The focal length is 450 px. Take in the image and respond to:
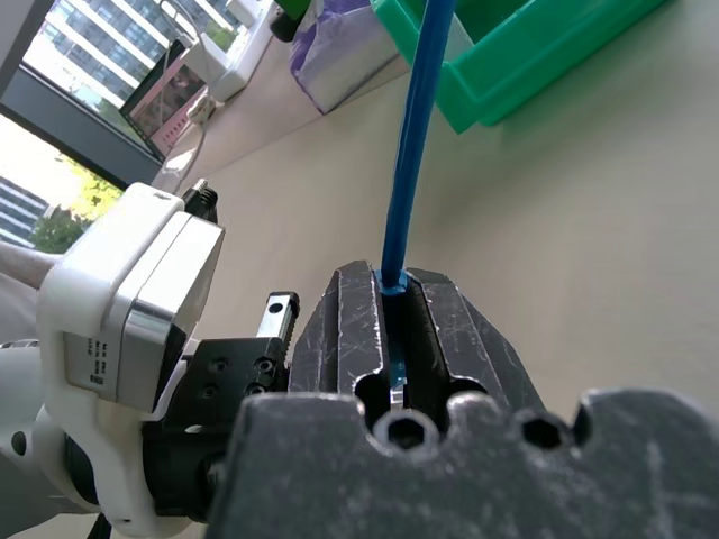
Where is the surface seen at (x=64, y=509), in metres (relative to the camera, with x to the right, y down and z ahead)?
(-0.096, 0.081, 0.151)

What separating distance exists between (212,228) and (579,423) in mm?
95

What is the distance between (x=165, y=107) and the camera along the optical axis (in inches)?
29.47

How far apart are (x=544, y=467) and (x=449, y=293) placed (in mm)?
43

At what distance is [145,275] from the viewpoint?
0.098 meters

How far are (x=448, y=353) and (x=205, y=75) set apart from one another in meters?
0.659

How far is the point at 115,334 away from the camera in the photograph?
95 mm

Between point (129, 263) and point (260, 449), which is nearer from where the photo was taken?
point (260, 449)

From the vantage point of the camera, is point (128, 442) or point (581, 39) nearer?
point (128, 442)

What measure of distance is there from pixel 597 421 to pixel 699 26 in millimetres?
200

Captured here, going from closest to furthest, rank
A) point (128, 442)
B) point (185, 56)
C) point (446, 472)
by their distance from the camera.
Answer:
point (446, 472) → point (128, 442) → point (185, 56)

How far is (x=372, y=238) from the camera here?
0.800ft

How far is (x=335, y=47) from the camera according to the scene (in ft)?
1.074

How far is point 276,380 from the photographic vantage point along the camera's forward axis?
0.143 metres

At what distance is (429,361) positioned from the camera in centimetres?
7.0

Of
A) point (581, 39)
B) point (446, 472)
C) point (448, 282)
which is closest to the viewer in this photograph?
point (446, 472)

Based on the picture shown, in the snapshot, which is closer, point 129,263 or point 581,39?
point 129,263

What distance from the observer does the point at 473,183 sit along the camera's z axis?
0.701 feet

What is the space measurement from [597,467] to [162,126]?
84.9 cm

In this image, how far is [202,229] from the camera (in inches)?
4.52

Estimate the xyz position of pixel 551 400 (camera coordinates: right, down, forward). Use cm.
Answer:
(6.2, 4.0, 13.5)

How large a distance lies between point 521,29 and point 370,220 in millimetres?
117

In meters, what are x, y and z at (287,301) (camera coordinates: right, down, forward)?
(-0.025, 0.013, 0.181)
